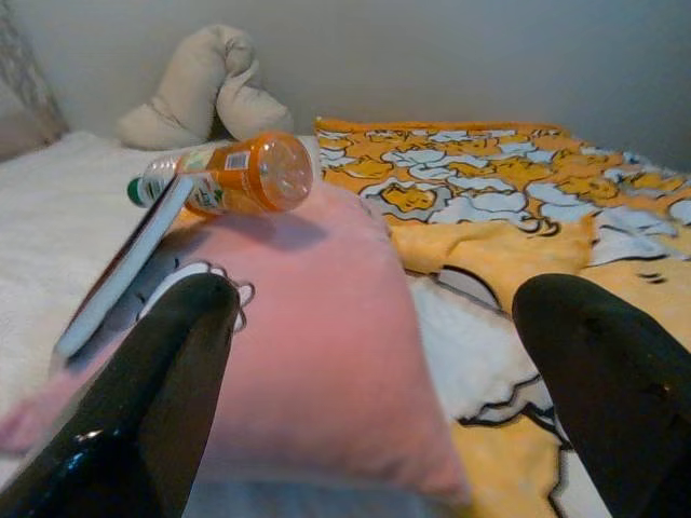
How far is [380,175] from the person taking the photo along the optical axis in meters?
0.881

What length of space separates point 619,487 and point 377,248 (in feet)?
0.932

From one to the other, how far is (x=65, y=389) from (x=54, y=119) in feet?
4.300

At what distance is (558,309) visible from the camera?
0.087 metres

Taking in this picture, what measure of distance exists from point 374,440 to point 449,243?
308 millimetres

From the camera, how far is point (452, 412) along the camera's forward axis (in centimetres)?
32.9

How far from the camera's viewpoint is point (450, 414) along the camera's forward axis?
0.327 metres

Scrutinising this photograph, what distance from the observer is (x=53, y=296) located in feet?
1.626

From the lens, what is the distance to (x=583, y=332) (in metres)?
0.079

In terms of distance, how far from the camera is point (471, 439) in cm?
29.5

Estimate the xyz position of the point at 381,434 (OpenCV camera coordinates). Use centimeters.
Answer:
(2.2, 9.8, 24.3)

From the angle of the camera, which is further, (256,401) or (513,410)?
(513,410)

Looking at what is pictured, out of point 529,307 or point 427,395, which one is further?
point 427,395

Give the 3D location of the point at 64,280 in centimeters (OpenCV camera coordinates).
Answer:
(-33.4, 2.8, 52.9)

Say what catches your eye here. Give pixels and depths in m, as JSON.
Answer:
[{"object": "pink pillow", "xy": [313, 325], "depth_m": 0.264}]

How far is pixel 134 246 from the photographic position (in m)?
0.271

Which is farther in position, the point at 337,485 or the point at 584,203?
the point at 584,203

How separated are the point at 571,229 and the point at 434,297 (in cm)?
19.6
